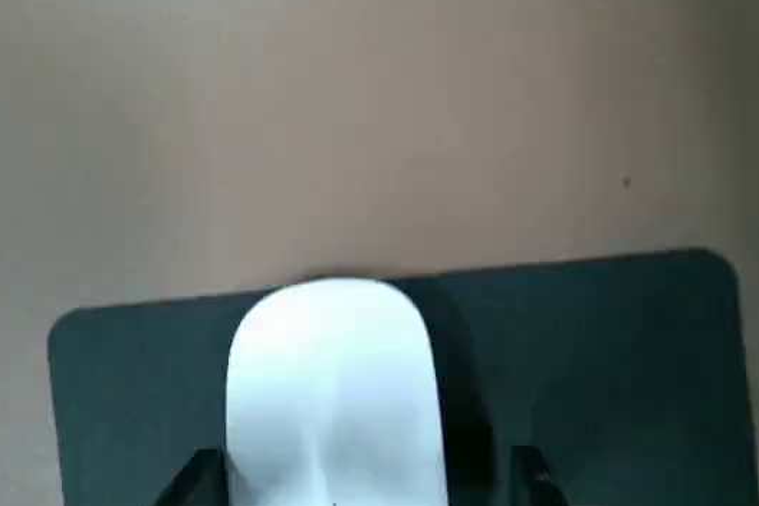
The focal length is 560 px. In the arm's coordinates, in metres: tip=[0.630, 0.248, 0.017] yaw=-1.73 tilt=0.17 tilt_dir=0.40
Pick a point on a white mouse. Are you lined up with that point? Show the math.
White mouse: at (337, 421)
Going straight down, the gripper lands at: (372, 459)
Error right in the picture ≈ -0.007 m
Error up in the picture ≈ 0.014 m
Picture right, in the arm's axes = (cos(yaw), sin(yaw)) = (cos(-1.73), sin(-1.73)) = (-0.159, -0.987)
Picture up, in the arm's axes = (-sin(yaw), cos(yaw)) = (0.987, -0.159)
Move = error right × picture right + error up × picture up = -0.007 × (-0.159, -0.987) + 0.014 × (0.987, -0.159) = (0.015, 0.005) m
New position = tip + move = (0.630, 0.248) + (0.015, 0.005) = (0.645, 0.253) m
Distance to move = √(0.015² + 0.005²) = 0.016 m
Lined up (within 0.02 m)? 0.016 < 0.02, so yes
